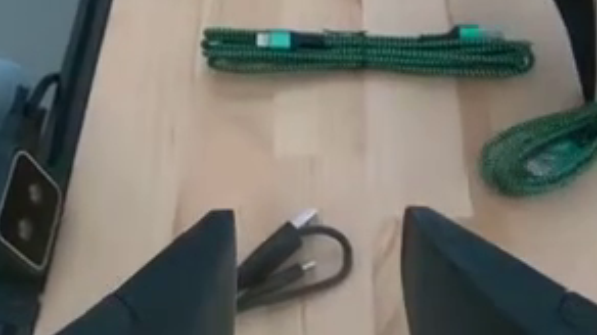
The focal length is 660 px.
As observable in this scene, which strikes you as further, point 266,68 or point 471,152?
point 266,68

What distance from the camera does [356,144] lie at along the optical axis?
331mm

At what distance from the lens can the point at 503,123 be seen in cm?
33.1

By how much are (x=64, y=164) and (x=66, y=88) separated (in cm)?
5.0

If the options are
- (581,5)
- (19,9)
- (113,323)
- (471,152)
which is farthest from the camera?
(19,9)

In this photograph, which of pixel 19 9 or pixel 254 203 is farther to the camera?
pixel 19 9

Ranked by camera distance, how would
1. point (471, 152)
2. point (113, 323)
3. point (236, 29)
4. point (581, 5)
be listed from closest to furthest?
1. point (113, 323)
2. point (581, 5)
3. point (471, 152)
4. point (236, 29)

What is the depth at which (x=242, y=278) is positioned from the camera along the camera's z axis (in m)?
0.287

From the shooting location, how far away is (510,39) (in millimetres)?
341

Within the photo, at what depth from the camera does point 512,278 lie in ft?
0.270

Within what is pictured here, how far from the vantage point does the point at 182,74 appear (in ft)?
1.184

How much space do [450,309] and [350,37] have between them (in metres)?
0.276

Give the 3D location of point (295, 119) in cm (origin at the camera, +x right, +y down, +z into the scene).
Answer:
(-0.2, -2.5, 34.0)

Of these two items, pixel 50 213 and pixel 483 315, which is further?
pixel 50 213

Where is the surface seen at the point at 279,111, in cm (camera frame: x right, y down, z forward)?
(-1.1, -2.9, 34.4)

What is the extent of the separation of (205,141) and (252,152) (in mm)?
25

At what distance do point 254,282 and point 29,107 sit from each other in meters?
0.139

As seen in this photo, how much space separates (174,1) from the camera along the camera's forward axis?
391 mm

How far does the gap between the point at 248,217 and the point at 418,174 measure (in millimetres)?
83

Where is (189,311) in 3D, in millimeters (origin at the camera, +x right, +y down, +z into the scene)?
(-11, 15, 70)

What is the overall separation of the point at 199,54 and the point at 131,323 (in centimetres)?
31.4

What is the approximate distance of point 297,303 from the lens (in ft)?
0.962

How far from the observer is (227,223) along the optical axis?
96 millimetres
